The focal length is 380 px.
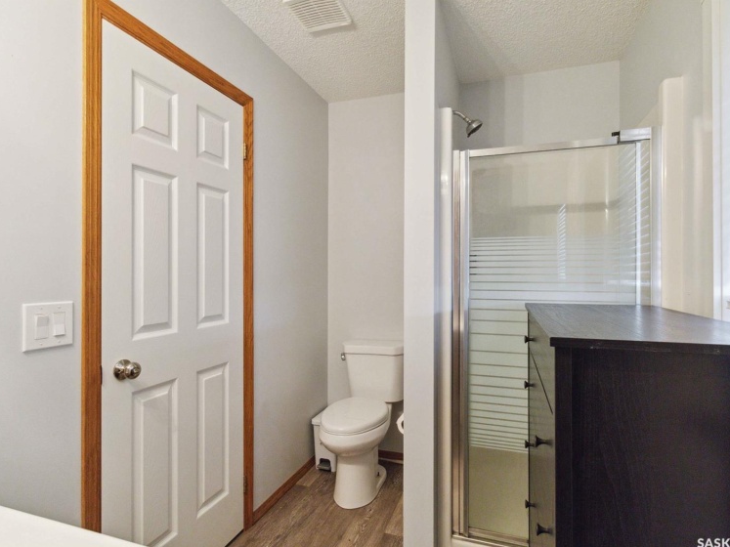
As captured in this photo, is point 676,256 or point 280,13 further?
point 280,13

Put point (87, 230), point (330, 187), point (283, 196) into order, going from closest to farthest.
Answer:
point (87, 230) → point (283, 196) → point (330, 187)

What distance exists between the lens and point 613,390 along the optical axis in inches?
27.5

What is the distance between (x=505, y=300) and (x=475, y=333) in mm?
199

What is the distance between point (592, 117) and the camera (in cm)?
224

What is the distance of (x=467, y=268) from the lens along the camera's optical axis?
1710 millimetres

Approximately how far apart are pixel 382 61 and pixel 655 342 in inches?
79.7

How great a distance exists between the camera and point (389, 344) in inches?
94.8

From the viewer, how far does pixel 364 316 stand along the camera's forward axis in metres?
2.60

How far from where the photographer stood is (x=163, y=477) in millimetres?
1385

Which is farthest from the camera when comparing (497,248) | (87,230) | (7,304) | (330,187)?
(330,187)

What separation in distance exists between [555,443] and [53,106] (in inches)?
58.5

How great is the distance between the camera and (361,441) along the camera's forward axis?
6.28 ft

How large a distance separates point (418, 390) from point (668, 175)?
1.24 meters

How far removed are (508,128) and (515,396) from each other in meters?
1.63

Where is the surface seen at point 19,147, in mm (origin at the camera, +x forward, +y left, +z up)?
(972, 888, 325)

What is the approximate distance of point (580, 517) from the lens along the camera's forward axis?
0.70 meters

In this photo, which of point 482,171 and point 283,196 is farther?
point 283,196

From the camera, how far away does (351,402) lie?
2.23 m

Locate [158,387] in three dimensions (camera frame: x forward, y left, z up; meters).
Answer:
(1.39, 0.75, -0.42)

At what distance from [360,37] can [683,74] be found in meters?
1.38

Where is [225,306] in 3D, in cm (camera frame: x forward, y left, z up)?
(171, 63, -15)

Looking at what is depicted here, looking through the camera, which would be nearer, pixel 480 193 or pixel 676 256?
pixel 676 256
